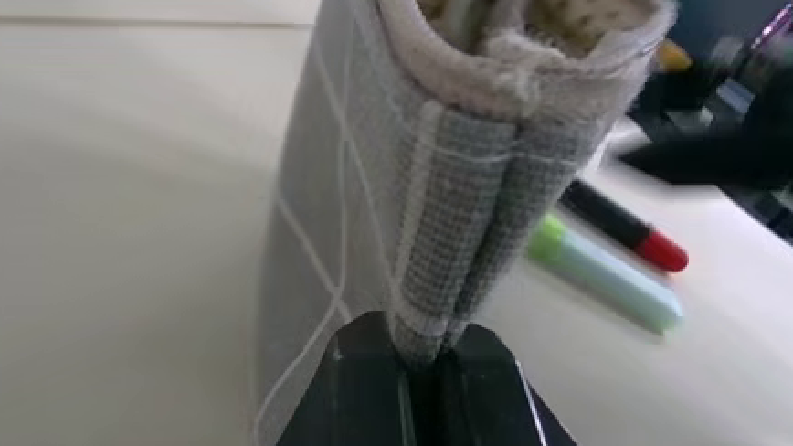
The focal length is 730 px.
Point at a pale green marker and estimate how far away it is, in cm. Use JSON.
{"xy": [598, 273], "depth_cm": 34.3}
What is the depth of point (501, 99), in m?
0.062
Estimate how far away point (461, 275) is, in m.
0.070
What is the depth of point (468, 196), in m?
0.065
